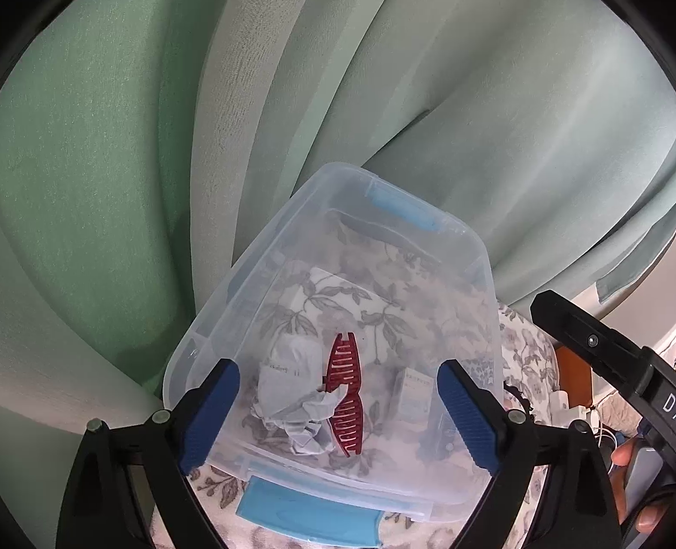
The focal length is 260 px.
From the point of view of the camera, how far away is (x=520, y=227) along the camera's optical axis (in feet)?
1.17

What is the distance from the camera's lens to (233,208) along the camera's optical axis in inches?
7.49

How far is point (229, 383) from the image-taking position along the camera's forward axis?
0.09 metres

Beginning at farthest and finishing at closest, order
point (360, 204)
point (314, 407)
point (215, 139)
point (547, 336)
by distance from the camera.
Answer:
1. point (547, 336)
2. point (360, 204)
3. point (314, 407)
4. point (215, 139)

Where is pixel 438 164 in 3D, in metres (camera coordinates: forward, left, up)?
(0.324, -0.138, 0.153)

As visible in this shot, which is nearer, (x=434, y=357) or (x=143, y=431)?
(x=143, y=431)

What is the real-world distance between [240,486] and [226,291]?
203mm

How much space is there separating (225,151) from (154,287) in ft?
0.76

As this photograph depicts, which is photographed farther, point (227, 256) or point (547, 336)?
point (547, 336)

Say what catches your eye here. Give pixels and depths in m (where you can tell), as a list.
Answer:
- crumpled white paper (291,394): 0.191 m
- clear plastic container (482,257)
- small pale box (413,394): 0.283 m

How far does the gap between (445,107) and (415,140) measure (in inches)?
2.63

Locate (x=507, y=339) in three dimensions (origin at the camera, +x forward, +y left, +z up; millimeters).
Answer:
(436, -338, -124)

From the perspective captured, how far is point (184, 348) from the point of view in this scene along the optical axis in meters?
0.11

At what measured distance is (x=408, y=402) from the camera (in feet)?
0.90

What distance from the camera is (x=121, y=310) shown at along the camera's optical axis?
0.24 meters

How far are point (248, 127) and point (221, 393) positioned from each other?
6.03 inches

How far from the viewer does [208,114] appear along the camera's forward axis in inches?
4.93

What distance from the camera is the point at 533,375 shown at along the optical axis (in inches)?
15.68
